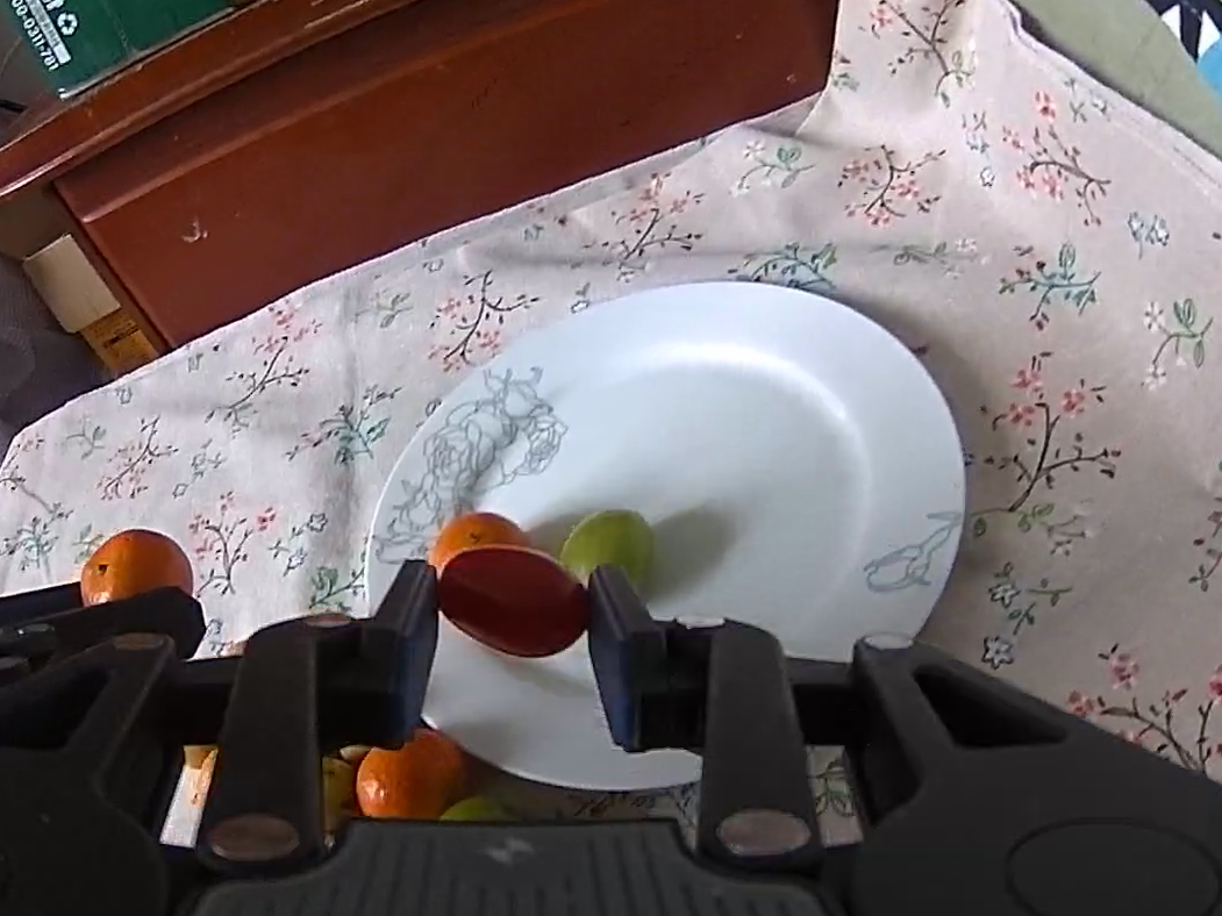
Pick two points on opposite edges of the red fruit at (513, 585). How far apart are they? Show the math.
Real size ≈ 1.9 cm
Endpoints: (513, 545), (513, 656)
Size in the image = 656 - 545 = 111 px
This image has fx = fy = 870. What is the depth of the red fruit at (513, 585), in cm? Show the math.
Depth = focal length · real size / size in the image = 870 · 1.9 / 111 = 14.9 cm
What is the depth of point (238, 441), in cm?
41.3
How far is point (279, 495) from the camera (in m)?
0.37
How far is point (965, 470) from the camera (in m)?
0.26
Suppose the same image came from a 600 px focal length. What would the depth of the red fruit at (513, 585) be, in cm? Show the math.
Depth = focal length · real size / size in the image = 600 · 1.9 / 111 = 10.3 cm
